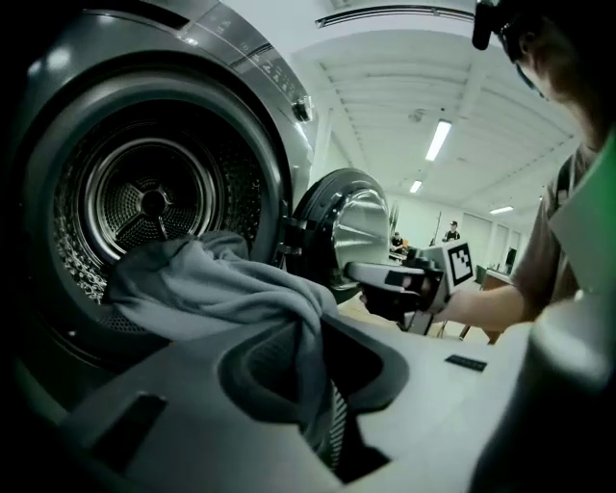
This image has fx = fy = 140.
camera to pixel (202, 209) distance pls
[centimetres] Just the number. 53.9
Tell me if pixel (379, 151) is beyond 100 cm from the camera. Yes.
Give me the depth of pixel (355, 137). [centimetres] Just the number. 272.1
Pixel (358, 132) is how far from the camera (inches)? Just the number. 100.4
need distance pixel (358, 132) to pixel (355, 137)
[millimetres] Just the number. 171
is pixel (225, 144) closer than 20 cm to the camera No.
